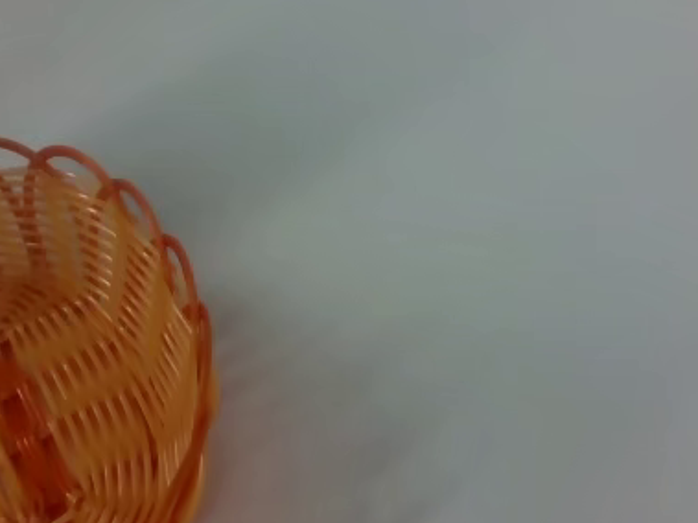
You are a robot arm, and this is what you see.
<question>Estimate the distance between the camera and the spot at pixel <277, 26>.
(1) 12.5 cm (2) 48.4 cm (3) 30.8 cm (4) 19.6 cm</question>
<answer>(2)</answer>
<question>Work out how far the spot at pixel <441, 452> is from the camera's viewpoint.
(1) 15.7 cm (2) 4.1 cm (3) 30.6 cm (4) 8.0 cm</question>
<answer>(3)</answer>
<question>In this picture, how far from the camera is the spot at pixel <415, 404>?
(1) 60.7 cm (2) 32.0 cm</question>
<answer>(2)</answer>
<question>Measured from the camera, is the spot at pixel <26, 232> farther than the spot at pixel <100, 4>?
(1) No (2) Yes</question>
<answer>(1)</answer>
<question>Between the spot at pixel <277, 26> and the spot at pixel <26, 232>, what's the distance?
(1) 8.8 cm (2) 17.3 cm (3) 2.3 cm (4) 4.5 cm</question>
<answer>(2)</answer>
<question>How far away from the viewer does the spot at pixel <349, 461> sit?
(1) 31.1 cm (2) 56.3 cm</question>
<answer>(1)</answer>
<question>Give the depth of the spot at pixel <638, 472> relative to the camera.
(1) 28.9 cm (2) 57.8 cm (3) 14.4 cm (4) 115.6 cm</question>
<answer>(1)</answer>
